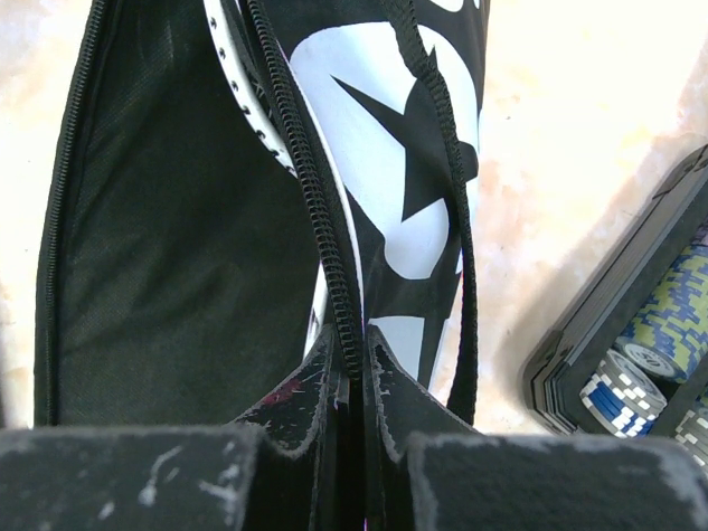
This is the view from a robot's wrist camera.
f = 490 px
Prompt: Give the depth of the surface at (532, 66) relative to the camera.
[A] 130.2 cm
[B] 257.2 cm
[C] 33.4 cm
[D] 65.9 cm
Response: [C] 33.4 cm

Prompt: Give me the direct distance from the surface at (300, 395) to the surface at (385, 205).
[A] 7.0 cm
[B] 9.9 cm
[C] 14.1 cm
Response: [B] 9.9 cm

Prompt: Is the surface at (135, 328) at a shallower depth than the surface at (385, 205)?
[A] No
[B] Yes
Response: [A] No

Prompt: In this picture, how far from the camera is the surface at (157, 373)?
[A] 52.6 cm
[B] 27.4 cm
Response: [B] 27.4 cm

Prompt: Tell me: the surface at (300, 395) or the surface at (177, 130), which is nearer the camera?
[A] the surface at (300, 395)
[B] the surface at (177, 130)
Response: [A] the surface at (300, 395)

